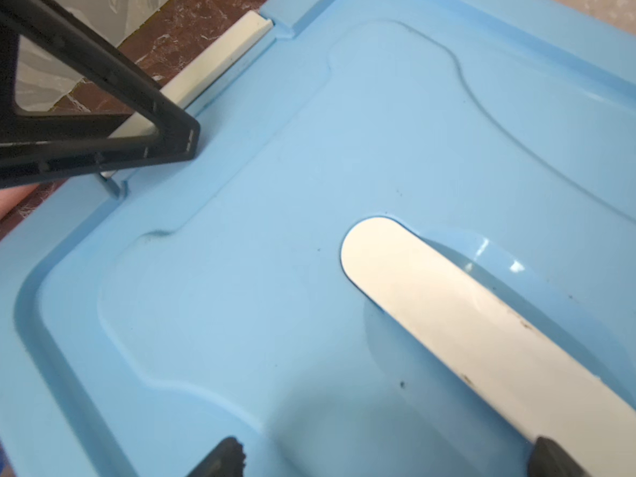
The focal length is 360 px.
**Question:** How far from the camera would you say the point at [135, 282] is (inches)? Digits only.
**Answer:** 5.6

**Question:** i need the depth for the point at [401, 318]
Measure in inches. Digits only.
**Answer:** 4.2

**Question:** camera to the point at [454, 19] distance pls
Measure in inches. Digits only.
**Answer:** 5.8

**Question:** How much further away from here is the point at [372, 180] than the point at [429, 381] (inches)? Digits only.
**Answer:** 1.2

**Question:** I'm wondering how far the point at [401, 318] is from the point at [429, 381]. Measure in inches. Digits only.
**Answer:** 0.7

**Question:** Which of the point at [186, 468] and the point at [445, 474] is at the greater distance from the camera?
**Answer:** point at [186, 468]

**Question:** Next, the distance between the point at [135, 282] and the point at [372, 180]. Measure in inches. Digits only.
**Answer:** 3.6

